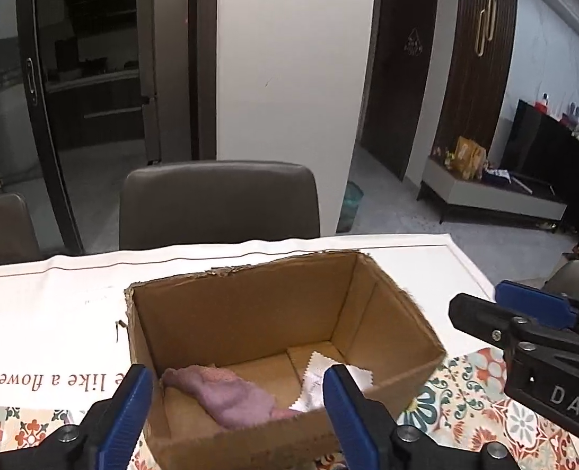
> So how far away from us is pixel (307, 277) in this picture? Tell me briefly.
Its depth is about 0.32 meters.
> Would you say pixel (245, 23) is behind pixel (103, 50), depth-wise, from the camera's view? (yes/no)
No.
> Which is nearer to the camera, would you say: pixel (461, 315) or pixel (84, 131)? Tell me briefly.
It looks like pixel (461, 315) is nearer.
> Is pixel (288, 104) farther from the camera than pixel (53, 97), or is it the other way around? Tell me briefly.
Pixel (53, 97) is more distant.
